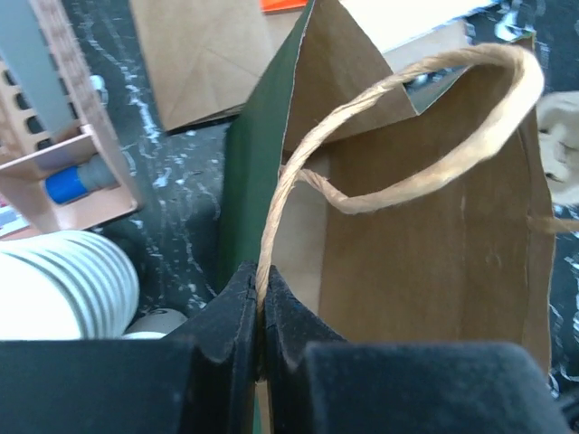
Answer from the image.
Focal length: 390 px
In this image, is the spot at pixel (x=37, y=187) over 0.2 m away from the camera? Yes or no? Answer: Yes.
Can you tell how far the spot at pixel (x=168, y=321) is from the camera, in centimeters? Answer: 32.9 cm.
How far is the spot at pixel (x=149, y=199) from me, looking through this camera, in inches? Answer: 14.9 in.
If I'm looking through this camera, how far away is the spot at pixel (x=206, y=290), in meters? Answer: 0.392 m.
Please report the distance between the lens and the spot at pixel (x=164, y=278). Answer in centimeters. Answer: 38.3 cm.
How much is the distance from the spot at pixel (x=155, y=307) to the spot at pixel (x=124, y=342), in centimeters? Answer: 37.8 cm.
